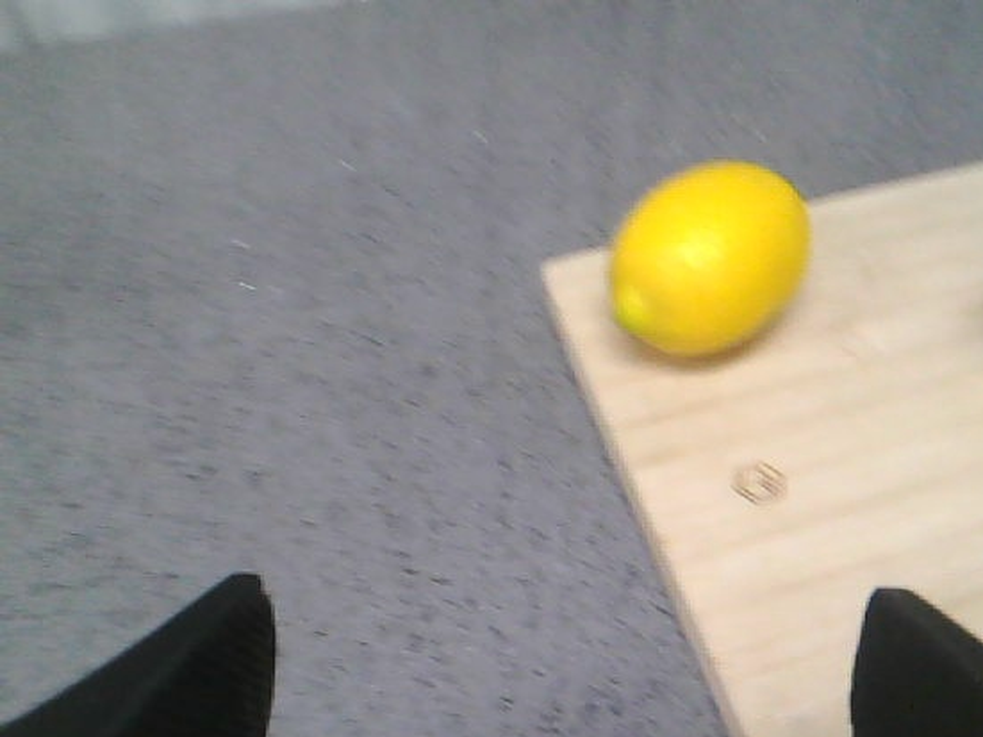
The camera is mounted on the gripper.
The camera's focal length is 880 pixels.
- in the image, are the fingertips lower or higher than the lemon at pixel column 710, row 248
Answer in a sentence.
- In the image, the fingertips appear lower than the lemon at pixel column 710, row 248.
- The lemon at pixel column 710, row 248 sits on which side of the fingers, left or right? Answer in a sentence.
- For the lemon at pixel column 710, row 248, it's right.
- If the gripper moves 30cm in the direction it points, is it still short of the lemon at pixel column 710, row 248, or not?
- No
